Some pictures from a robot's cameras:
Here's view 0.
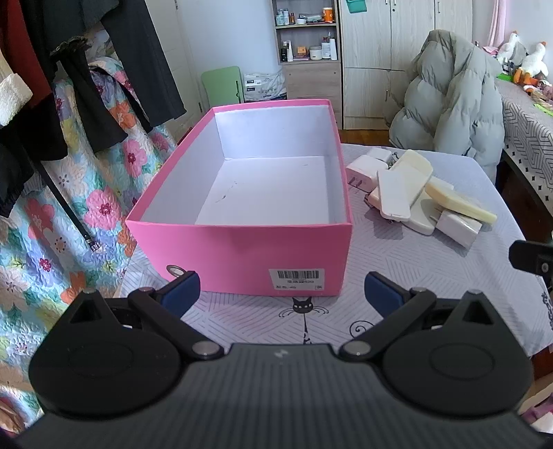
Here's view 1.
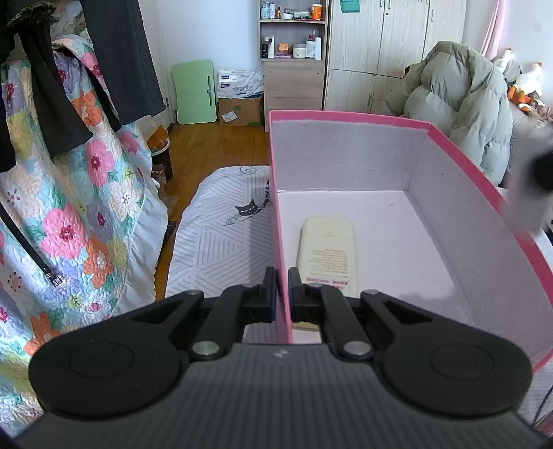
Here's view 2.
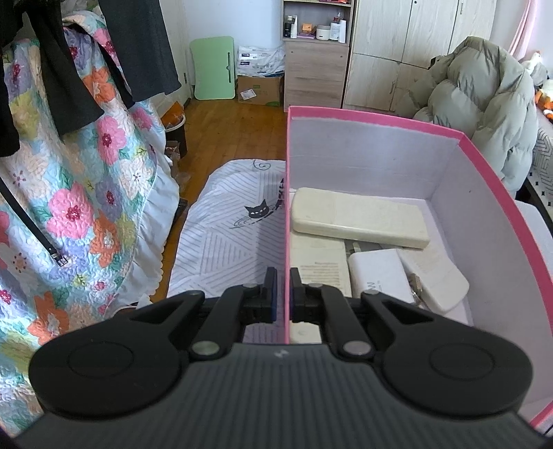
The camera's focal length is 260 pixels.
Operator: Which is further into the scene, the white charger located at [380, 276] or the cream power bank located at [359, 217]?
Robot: The cream power bank
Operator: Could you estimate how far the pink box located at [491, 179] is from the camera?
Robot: 0.187 m
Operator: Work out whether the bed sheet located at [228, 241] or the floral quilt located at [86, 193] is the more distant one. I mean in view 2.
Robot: The floral quilt
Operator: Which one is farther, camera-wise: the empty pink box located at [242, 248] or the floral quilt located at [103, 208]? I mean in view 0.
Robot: The floral quilt
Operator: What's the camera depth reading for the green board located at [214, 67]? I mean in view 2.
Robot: 1.945 m
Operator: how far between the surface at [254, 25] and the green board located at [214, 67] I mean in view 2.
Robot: 0.528 m
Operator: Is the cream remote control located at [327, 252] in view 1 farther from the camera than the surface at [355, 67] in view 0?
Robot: No
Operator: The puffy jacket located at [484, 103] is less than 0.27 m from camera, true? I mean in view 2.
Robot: No
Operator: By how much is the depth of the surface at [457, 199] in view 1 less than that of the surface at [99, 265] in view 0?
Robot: 0.542 m
